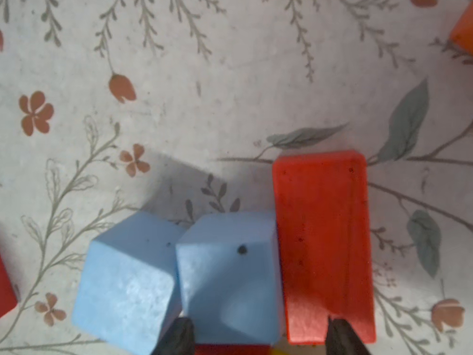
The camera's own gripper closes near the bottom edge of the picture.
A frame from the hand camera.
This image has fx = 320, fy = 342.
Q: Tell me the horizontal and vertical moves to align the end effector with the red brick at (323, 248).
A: Adjust 2.0 cm to the right and 1.7 cm up.
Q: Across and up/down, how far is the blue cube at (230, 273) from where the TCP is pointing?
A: 1.0 cm to the left and 1.7 cm up, roughly.
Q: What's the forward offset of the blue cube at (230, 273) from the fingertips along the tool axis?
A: The blue cube at (230, 273): 0.7 cm.
